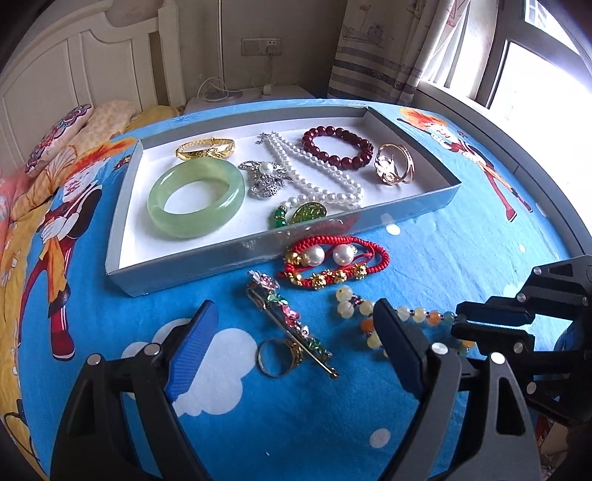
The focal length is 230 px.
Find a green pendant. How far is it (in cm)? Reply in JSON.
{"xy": [311, 211], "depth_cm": 16.4}
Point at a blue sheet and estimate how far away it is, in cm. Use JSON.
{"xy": [305, 426], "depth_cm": 8.9}
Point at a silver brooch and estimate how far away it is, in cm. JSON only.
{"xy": [268, 176], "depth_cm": 18.2}
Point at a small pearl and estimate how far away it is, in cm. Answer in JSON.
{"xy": [344, 293], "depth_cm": 13.2}
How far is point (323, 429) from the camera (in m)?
0.088
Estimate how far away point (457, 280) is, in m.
0.146
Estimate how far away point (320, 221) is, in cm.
13.0
